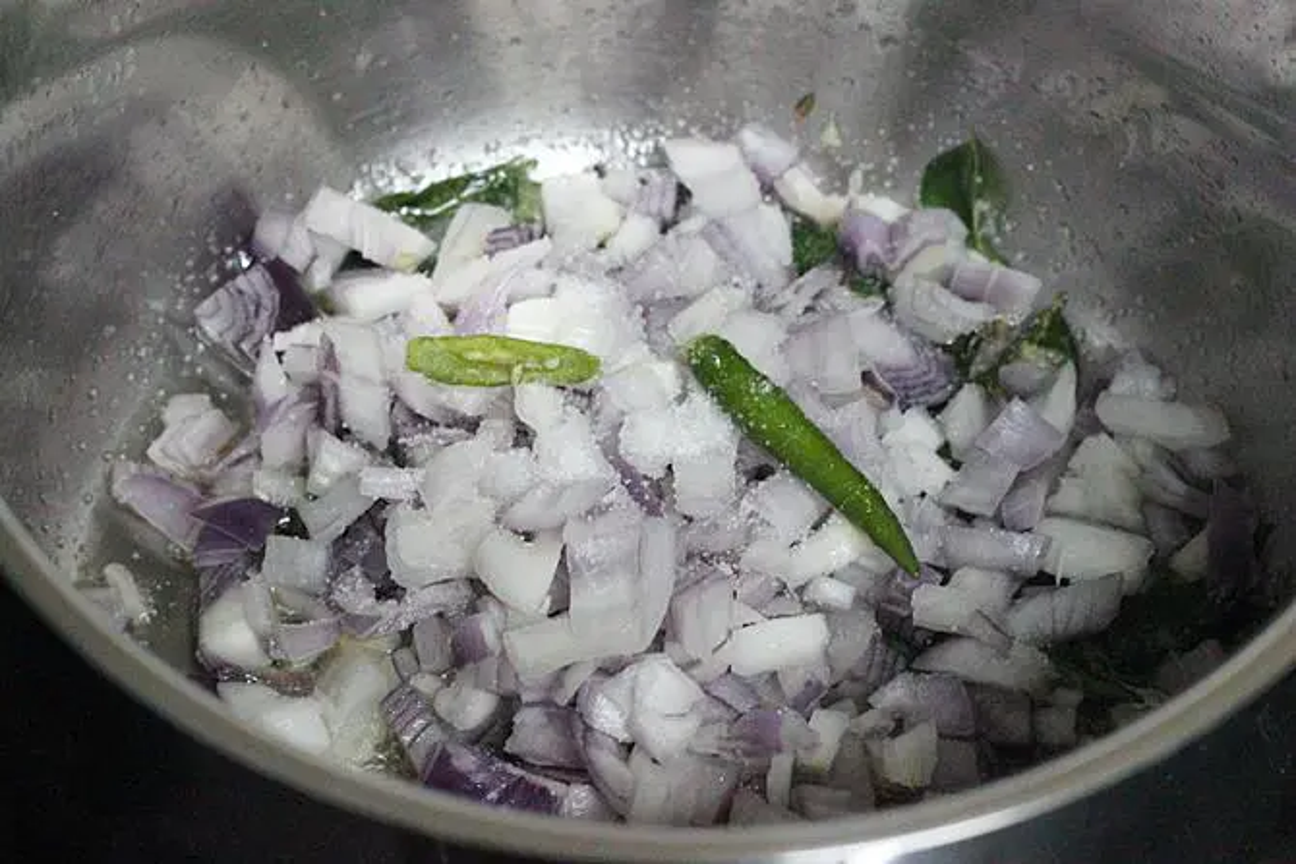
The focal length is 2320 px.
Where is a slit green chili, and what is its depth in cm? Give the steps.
Position in the image: (795, 443)
Edge pixels: (693, 341), (917, 561)
Size in pixels = √((917 - 693)² + (561 - 341)²) = 314 px
Physical size ≈ 4.5 cm
Depth = focal length × physical size / size in pixels = 2320 × 4.5 / 314 = 33.2 cm
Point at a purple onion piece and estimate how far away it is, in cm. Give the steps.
Position in the image: (492, 779)
Edge pixels: (428, 762), (561, 801)
Size in pixels = √((561 - 428)² + (801 - 762)²) = 139 px
Physical size ≈ 1.9 cm
Depth = focal length × physical size / size in pixels = 2320 × 1.9 / 139 = 31.7 cm
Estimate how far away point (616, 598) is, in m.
0.316
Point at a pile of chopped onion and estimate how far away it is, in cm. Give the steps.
Position in the image: (658, 505)
Edge pixels: (117, 482), (1246, 528)
Size in pixels = √((1246 - 117)² + (528 - 482)²) = 1130 px
Physical size ≈ 16.3 cm
Depth = focal length × physical size / size in pixels = 2320 × 16.3 / 1130 = 33.5 cm
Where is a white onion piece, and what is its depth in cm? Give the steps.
Position in the image: (989, 663)
Edge pixels: (919, 656), (1051, 673)
Size in pixels = √((1051 - 919)² + (673 - 656)²) = 133 px
Physical size ≈ 1.9 cm
Depth = focal length × physical size / size in pixels = 2320 × 1.9 / 133 = 33.1 cm
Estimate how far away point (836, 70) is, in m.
0.381
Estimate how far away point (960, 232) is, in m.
0.374
